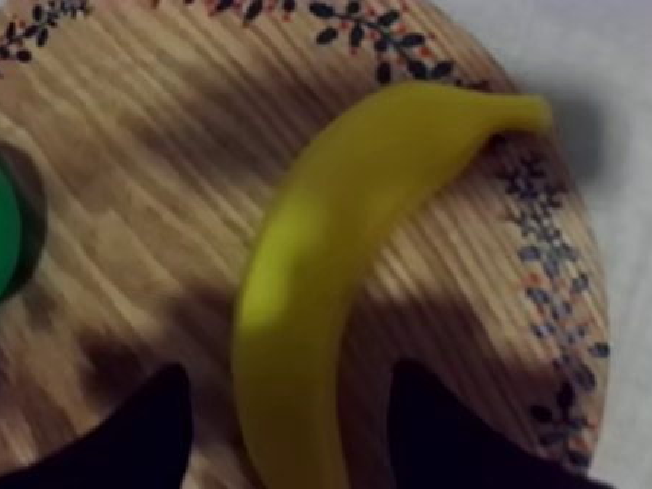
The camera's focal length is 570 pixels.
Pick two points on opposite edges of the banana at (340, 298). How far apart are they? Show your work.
Real size ≈ 12.0 cm
Opposite edges: (255, 466), (449, 86)
Size in pixels = √((449 - 255)² + (466 - 86)²) = 427 px
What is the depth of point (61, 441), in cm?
19.2
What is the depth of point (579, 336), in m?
0.161
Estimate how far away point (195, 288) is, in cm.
18.4
